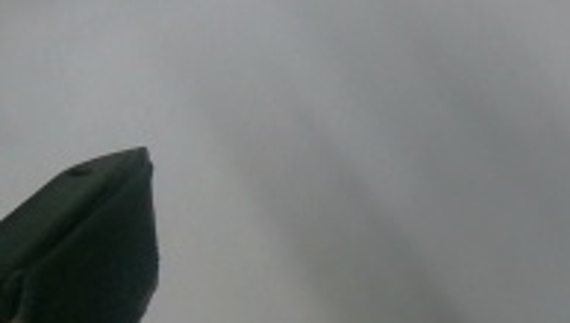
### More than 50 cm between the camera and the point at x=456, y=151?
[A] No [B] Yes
[A]

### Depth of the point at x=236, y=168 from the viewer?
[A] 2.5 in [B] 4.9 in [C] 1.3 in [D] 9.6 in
[D]

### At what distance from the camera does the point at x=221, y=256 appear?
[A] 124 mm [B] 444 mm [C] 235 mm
[C]

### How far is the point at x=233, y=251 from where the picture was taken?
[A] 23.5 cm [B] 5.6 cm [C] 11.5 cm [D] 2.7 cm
[A]

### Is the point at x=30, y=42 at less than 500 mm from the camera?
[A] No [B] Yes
[B]

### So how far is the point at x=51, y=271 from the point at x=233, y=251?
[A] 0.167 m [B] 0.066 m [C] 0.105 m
[A]

